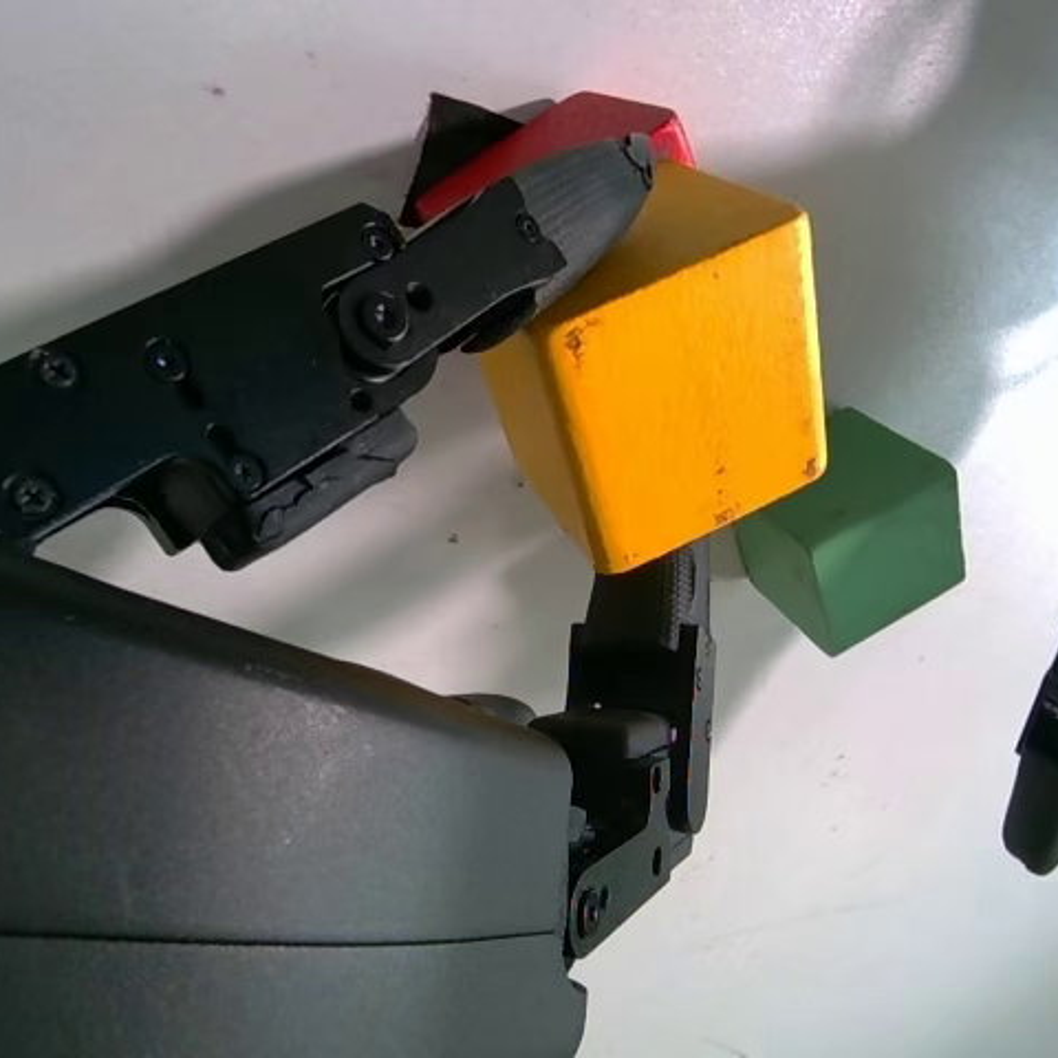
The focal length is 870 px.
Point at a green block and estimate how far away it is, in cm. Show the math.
Location: (858, 547)
Endpoints: (794, 623), (928, 451)
Apparent span = sqrt((928 - 794)^2 + (623 - 451)^2) = 218 px
Physical span: about 6.2 cm
Depth = focal length * physical span / apparent span = 870 * 6.2 / 218 = 24.7 cm
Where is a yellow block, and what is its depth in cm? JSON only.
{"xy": [679, 364], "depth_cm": 12.5}
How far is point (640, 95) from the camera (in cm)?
20.4
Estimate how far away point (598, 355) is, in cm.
12.0
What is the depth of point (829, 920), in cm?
39.9
